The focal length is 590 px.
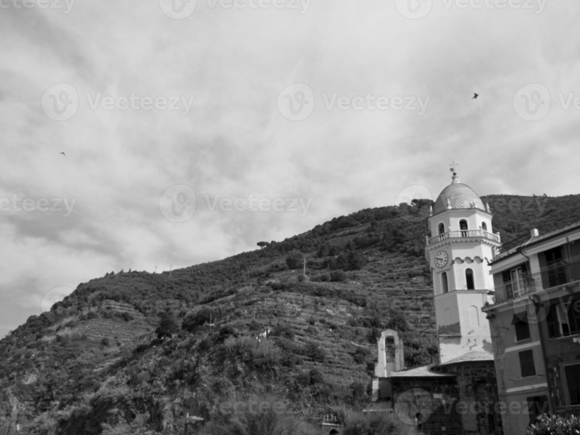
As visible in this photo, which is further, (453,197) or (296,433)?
(453,197)

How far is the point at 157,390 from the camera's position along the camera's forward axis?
57906mm

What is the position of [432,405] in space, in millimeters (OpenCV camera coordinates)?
(8793, 11537, 36000)

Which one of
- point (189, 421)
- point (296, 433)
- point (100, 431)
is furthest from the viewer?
point (100, 431)

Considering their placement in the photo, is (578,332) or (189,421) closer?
(578,332)

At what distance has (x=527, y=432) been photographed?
81.8 ft

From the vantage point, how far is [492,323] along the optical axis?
3194 centimetres

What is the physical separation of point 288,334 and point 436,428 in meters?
28.2

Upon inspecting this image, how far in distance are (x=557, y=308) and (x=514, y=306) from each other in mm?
2612

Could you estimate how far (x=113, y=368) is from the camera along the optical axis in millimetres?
75875

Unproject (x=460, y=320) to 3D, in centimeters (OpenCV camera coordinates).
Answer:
(1119, 673, 3831)

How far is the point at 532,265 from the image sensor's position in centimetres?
3006

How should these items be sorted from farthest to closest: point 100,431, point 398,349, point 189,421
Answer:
point 100,431, point 189,421, point 398,349

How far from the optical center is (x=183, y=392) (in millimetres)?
55625

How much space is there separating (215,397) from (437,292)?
23.1 m

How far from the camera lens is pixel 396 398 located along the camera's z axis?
3653 cm

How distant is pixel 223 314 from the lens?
247 feet

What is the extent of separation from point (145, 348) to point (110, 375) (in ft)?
18.9

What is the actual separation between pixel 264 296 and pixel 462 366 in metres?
46.0

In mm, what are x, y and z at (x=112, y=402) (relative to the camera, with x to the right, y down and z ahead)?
(-18235, 19081, 60250)

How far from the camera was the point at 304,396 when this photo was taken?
5056cm

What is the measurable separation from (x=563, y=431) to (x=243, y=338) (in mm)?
39637
